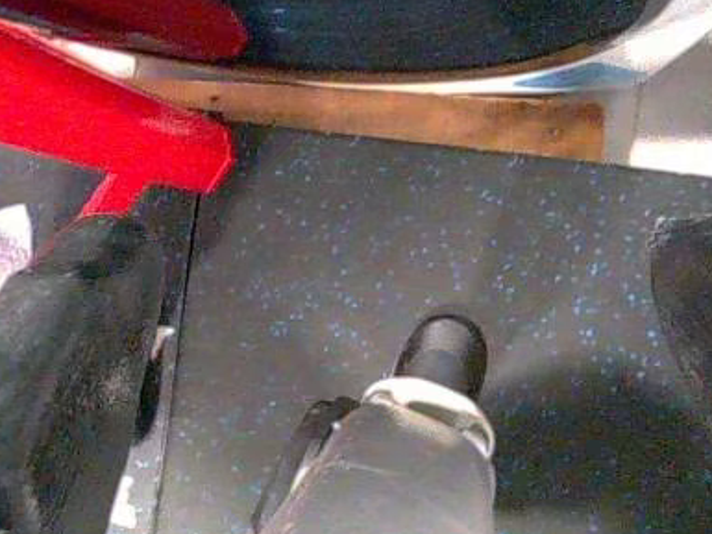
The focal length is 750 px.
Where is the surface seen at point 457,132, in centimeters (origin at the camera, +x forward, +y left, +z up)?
(69.7, -9.3, 12.6)

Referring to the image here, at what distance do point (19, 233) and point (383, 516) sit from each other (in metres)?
0.632

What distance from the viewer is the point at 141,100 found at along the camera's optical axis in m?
0.545

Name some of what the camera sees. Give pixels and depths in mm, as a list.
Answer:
- dark speckled floor (439, 233): 639 mm

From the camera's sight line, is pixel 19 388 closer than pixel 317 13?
Yes

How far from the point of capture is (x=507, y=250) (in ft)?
2.064

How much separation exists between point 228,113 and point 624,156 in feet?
1.254

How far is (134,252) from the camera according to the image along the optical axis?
0.083 m

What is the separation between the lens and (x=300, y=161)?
2.173 feet

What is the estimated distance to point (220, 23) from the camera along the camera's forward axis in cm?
61.4

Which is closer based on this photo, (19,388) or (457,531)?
(19,388)

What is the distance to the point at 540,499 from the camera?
2.092 feet

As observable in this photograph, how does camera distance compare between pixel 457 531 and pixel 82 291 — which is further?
pixel 457 531

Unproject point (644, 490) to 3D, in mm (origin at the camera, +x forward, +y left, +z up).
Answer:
(618, -225, -174)

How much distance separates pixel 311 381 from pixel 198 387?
108mm

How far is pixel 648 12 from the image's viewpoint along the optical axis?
0.354 m

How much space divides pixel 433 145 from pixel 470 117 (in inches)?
2.98

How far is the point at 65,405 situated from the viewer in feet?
0.205
